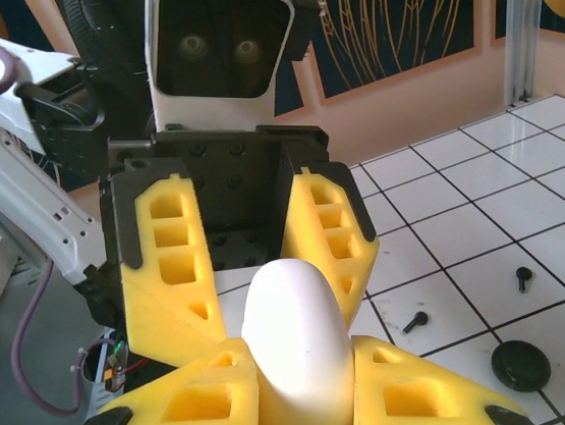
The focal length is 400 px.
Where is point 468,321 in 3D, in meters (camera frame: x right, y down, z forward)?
(0.204, 0.120, 0.430)

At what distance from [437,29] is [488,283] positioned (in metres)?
0.501

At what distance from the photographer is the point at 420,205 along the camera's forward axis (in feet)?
1.990

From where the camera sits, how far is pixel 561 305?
1.350 feet

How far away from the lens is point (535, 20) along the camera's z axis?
72.5cm

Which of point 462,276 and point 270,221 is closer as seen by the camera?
point 270,221

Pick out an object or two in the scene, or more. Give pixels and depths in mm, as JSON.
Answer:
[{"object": "charging case", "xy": [297, 335], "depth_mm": 77}, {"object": "dark round disc", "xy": [521, 364], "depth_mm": 359}]

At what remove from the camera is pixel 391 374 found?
0.235 feet

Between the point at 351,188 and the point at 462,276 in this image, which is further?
the point at 462,276

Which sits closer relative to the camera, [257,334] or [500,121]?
[257,334]

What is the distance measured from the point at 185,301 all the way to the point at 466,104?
851 millimetres

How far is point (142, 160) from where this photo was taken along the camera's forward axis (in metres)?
0.145

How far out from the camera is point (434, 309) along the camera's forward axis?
0.455 metres

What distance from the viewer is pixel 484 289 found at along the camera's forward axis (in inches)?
17.94

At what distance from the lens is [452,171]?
648 millimetres

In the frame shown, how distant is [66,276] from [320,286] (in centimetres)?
43.5

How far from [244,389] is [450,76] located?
0.842 meters

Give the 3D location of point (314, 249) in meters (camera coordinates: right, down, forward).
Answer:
(0.011, 0.013, 0.139)
